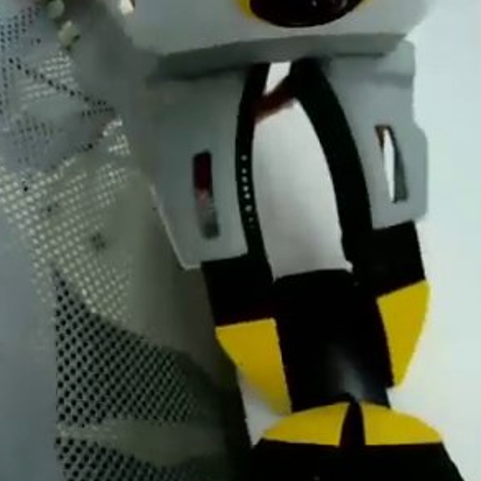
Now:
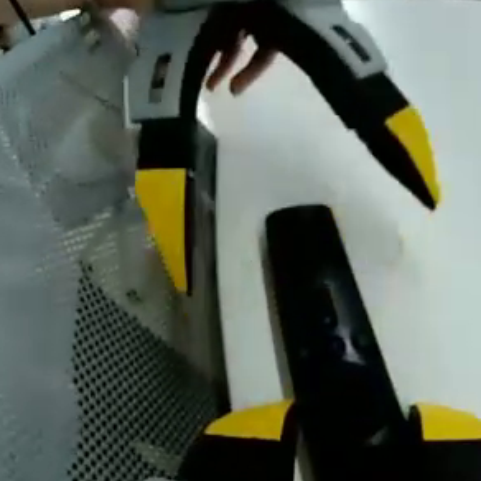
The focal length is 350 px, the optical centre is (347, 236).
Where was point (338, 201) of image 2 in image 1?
hidden
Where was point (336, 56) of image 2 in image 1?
moved
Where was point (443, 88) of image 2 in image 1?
[469, 91]
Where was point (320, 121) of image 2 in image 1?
hidden
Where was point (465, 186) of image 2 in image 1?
out of view
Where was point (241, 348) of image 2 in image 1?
[252, 422]
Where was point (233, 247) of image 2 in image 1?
hidden
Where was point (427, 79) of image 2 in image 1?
[451, 77]
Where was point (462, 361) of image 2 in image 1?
[470, 440]
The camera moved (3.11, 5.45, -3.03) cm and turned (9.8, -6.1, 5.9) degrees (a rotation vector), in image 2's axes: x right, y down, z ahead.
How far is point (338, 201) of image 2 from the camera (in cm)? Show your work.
Match in image 1: hidden, so can't triangulate
Depth by eye ≈ 21.2 cm
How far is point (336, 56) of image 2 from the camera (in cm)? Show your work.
Match in image 1: it moved, so can't triangulate
Depth by eye ≈ 13.9 cm
